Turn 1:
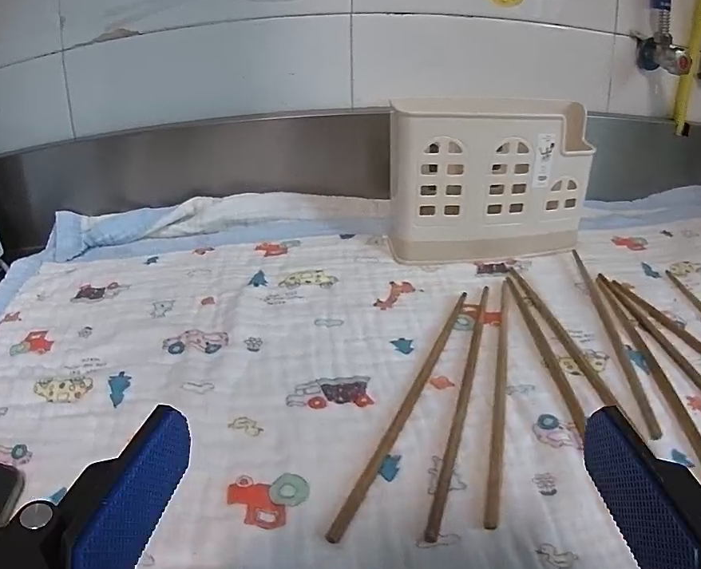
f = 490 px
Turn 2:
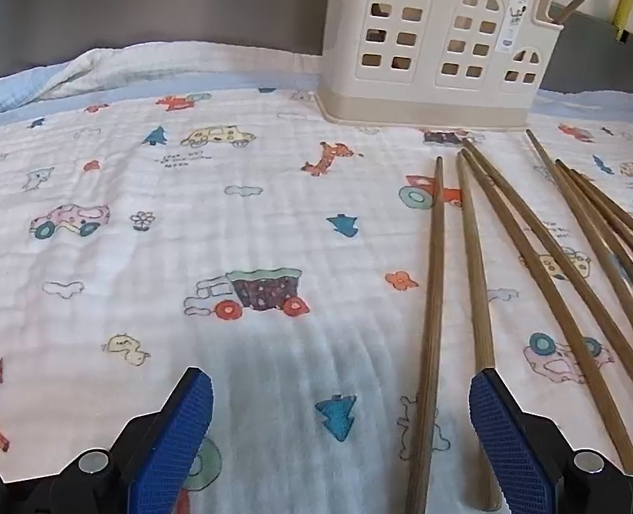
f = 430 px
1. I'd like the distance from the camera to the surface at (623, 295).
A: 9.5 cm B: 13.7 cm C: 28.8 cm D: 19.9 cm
D
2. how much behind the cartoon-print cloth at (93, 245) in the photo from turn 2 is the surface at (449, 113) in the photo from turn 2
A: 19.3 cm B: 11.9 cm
B
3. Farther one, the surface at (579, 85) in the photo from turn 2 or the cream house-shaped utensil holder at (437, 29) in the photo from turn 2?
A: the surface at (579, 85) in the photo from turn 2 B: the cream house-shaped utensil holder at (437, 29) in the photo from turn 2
A
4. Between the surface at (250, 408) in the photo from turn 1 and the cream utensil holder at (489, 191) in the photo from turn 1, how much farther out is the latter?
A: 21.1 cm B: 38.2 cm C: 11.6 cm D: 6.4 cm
C
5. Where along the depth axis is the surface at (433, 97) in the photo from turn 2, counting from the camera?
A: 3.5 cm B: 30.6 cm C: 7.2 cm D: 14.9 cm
B
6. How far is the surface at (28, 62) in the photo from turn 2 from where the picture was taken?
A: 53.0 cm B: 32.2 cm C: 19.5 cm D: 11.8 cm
B
